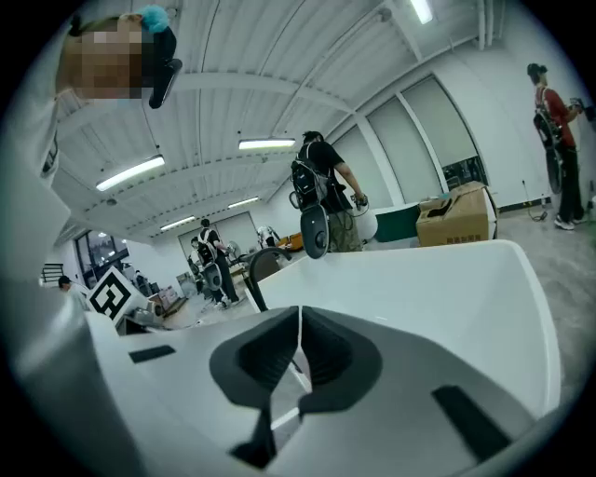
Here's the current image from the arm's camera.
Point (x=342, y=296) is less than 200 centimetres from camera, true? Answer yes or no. Yes.
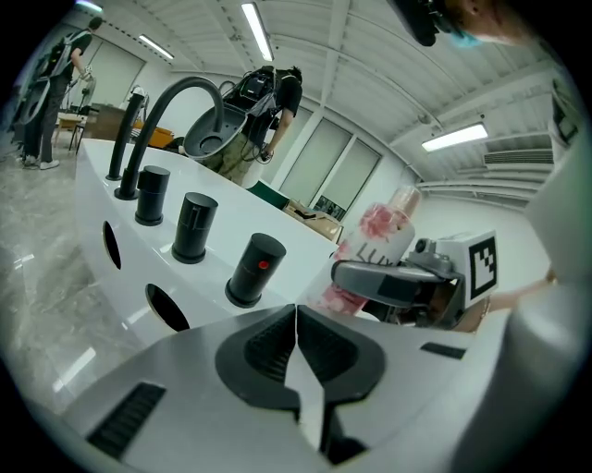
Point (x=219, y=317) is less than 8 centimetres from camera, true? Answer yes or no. No.
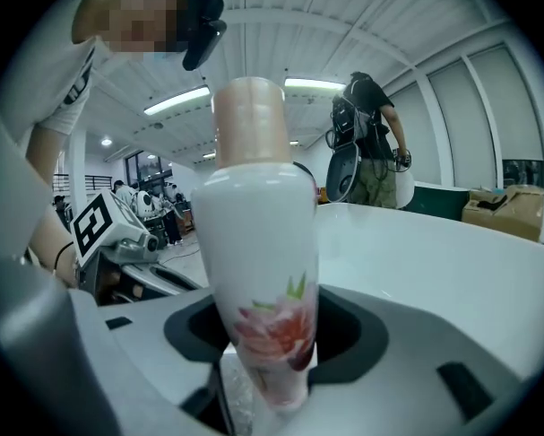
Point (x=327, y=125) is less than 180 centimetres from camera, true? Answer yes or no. No.
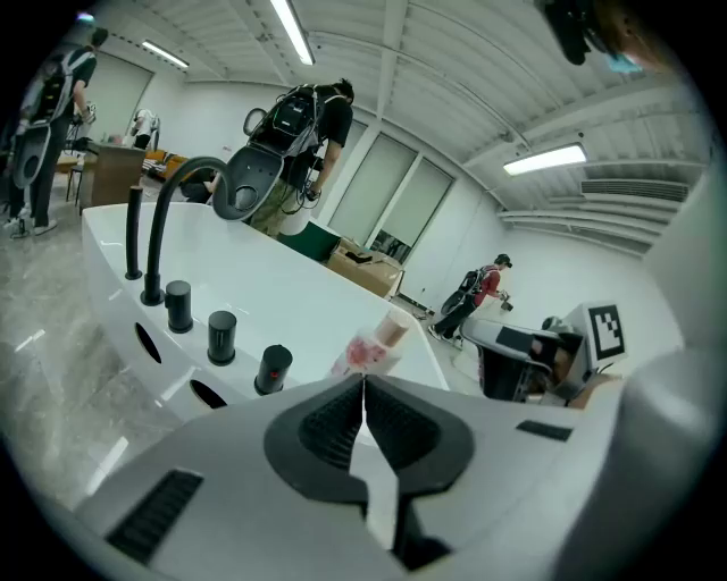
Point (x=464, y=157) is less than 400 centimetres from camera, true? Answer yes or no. Yes.
